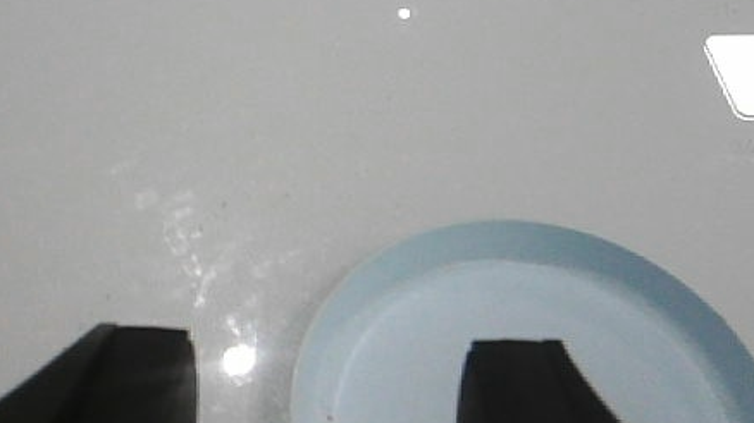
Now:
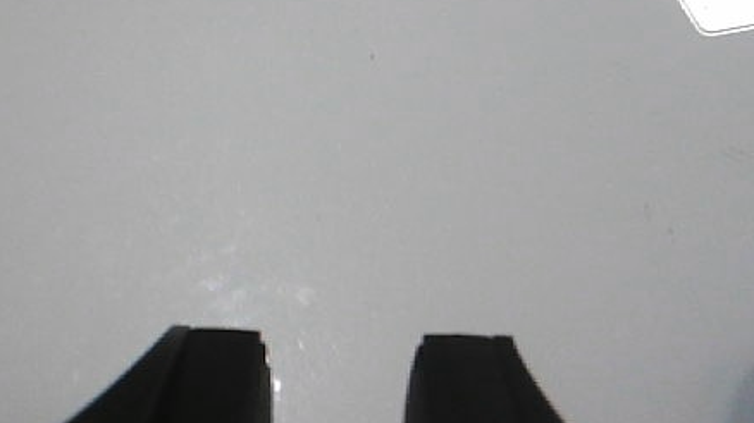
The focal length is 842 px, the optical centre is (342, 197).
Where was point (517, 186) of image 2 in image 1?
[604, 99]
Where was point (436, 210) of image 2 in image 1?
[513, 108]
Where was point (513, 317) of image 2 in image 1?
[588, 220]
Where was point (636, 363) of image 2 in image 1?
[721, 285]
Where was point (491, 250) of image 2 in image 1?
[570, 153]
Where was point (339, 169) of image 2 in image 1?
[413, 55]
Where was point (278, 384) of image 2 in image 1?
[320, 242]
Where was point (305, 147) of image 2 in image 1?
[379, 29]
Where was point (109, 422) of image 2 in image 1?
on the gripper
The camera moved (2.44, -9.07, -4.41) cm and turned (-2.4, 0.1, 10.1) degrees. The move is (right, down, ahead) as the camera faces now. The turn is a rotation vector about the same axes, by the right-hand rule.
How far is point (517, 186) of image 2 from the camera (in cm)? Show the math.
Match in image 1: (604, 99)
Lens distortion: small
With the camera's turn undone = (604, 99) rotated by (2.4, -0.1, -10.1) degrees = (580, 19)
Shift in y = 19 - 186 = -167 px
Pixels from centre = 19 - 197 = -178 px
Depth = (focal length * move down - pixels from centre * move ahead) / shift = (842 * (-9.07) - (-178) * (-4.41)) / (-167) = (-7636.94 - 784.98) / (-167) = -8421.92 / (-167) = 50.4 cm
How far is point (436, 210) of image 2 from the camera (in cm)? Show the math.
Match in image 1: (513, 108)
Lens distortion: small
With the camera's turn undone = (513, 108) rotated by (2.4, -0.1, -10.1) degrees = (491, 44)
Shift in y = 44 - 210 = -166 px
Pixels from centre = 44 - 197 = -153 px
Depth = (focal length * move down - pixels from centre * move ahead) / shift = (842 * (-9.07) - (-153) * (-4.41)) / (-166) = (-7636.94 - 674.73) / (-166) = -8311.67 / (-166) = 50.1 cm
